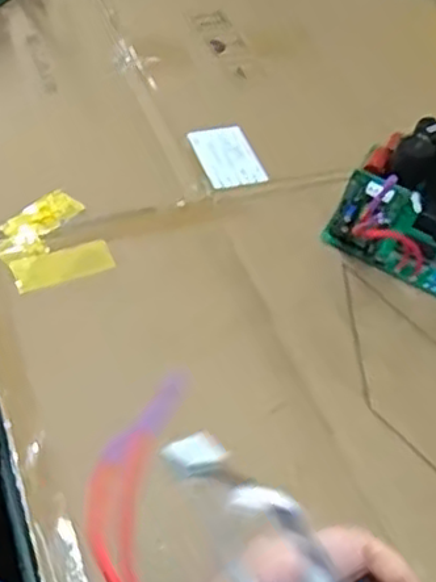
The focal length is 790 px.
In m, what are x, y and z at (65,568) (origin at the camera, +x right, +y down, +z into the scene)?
(-0.085, 0.151, 0.442)

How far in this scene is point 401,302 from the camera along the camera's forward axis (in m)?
0.617

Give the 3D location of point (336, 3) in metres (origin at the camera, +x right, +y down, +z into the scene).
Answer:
(0.137, -0.331, 0.893)

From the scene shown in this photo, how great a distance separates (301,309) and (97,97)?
0.302 meters

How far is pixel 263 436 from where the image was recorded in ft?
1.703

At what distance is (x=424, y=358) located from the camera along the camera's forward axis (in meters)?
0.586

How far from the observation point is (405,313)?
610 mm

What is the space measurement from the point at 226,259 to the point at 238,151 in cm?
12.8

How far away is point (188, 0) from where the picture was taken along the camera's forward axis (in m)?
0.818

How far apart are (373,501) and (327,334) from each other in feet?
0.405

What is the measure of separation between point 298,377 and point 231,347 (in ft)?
0.163

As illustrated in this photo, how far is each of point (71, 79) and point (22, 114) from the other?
58mm

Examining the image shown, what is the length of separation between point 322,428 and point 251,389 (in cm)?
5.1

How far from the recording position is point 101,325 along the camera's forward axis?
21.50 inches

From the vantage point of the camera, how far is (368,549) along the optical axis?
1.128ft

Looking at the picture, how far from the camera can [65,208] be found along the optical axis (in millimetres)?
603

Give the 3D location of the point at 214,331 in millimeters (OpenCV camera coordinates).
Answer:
(-3, 28, 566)

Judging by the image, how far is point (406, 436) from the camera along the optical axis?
544 mm
